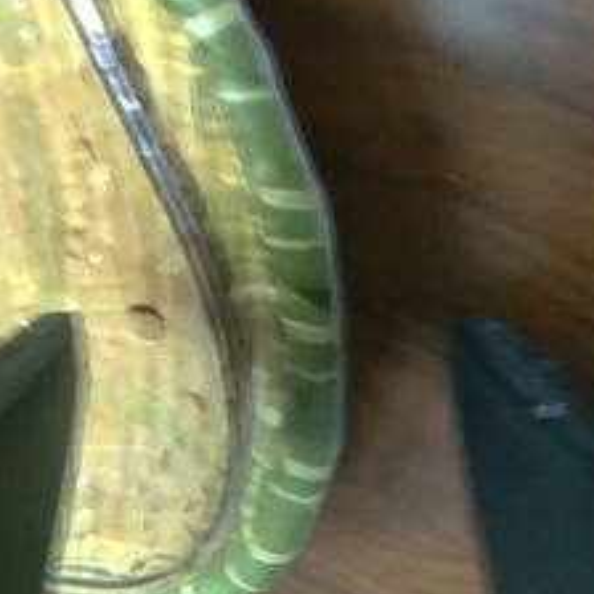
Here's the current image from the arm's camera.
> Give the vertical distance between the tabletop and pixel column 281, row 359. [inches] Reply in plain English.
Its height is 1.0 inches.
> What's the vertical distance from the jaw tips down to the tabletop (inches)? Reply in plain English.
The tips are 0.7 inches up.
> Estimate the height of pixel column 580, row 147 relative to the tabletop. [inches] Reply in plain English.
Its height is 0.0 inches.
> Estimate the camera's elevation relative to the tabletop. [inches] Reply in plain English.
The camera is at 4.7 inches.
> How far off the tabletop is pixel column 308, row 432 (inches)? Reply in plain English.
Its height is 0.9 inches.
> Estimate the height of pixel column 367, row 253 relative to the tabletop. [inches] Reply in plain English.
It's 0.0 inches up.
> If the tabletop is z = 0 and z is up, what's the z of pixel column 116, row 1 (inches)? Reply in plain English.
Its height is 0.9 inches.
